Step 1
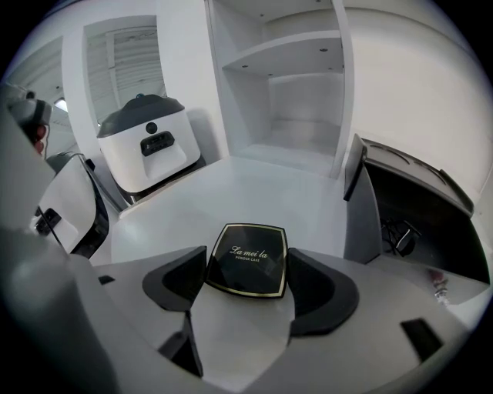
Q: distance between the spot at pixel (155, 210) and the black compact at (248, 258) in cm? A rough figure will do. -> Around 19 cm, point to point.
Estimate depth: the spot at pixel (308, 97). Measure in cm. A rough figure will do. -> Its depth is about 29 cm.
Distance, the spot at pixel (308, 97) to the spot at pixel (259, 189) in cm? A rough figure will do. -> That's roughly 37 cm.
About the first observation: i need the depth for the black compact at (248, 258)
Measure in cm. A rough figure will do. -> I'd estimate 10 cm.
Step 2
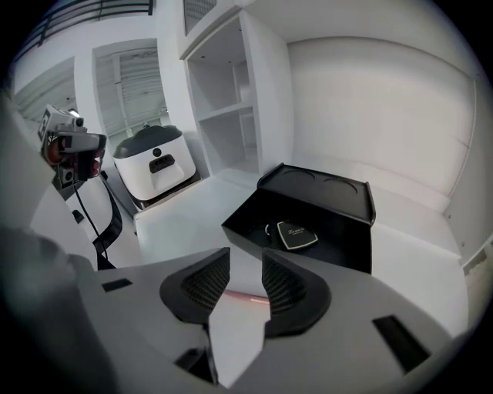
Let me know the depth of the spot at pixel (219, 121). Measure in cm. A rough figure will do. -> Roughly 44 cm from the viewpoint.
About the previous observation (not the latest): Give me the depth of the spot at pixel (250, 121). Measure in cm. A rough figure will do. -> Roughly 33 cm from the viewpoint.
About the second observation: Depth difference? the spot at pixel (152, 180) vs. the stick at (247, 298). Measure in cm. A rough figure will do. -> That's about 47 cm.
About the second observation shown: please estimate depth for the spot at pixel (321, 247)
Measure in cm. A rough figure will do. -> Its depth is about 18 cm.
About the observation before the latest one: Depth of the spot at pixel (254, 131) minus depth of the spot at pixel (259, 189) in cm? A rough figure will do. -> Just about 17 cm.
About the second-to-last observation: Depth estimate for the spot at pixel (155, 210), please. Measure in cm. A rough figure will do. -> 18 cm or so.
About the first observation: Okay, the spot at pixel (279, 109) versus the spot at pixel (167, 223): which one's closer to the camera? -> That would be the spot at pixel (167, 223).
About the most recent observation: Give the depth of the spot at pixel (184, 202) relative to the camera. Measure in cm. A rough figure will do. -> It's about 38 cm away.
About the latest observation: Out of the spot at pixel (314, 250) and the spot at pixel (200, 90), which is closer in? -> The spot at pixel (314, 250) is the nearer one.
